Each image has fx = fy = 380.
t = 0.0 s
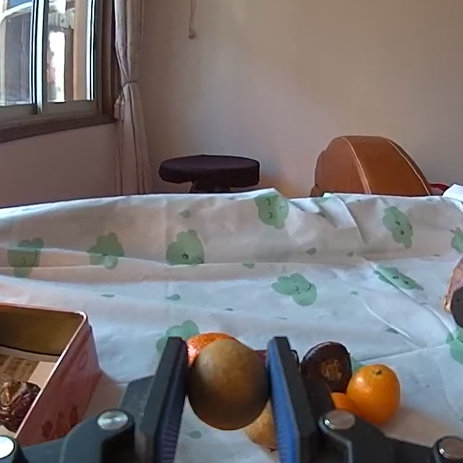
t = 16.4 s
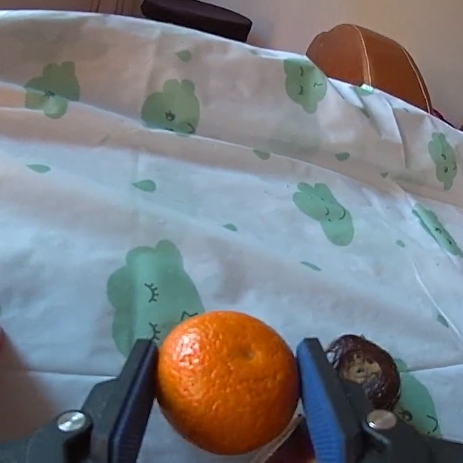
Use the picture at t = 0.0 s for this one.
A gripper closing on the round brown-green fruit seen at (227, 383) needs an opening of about 2.5 cm.
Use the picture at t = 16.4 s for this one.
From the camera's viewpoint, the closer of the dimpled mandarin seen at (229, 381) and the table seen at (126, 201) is the dimpled mandarin.
